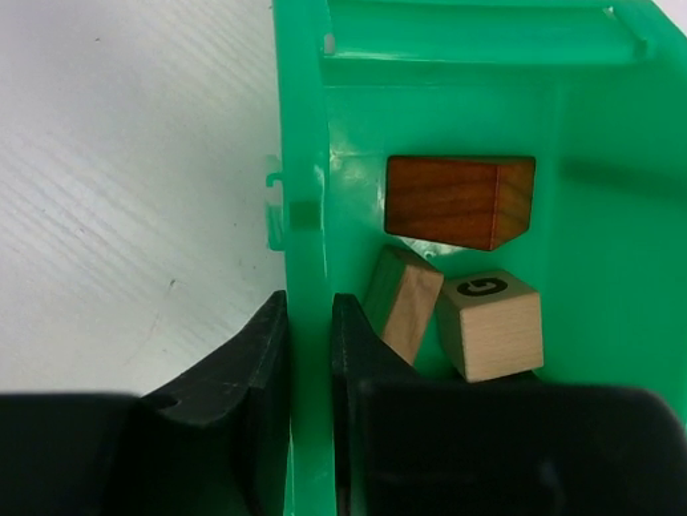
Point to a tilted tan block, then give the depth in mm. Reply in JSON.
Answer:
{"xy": [400, 303], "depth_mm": 184}

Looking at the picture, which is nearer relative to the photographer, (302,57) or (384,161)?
(302,57)

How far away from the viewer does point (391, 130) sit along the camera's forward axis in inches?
7.62

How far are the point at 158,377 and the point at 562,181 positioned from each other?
17.7 centimetres

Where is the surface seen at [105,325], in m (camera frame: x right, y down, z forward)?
(-0.092, 0.026, 0.200)

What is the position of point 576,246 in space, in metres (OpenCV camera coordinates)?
(0.089, -0.004, 0.198)

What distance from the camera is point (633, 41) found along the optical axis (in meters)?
0.15

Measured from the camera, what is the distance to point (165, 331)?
0.20 meters

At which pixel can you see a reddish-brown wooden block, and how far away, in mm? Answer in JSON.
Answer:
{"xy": [455, 201], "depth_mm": 180}

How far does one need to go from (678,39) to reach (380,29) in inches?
3.61

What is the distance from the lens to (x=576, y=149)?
19.2cm

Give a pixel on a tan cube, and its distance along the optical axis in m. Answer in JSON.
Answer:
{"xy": [490, 323], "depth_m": 0.188}

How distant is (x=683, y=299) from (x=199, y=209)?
0.16 meters

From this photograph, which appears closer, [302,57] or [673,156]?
[302,57]

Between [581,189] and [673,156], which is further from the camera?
[581,189]

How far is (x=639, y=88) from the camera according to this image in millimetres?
162

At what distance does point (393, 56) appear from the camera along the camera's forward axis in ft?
0.46

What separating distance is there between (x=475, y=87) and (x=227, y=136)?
94mm

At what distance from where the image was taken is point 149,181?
190mm

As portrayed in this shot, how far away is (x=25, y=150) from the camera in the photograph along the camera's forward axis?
18.1cm

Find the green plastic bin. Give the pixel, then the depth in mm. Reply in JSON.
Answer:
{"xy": [303, 120], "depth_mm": 121}
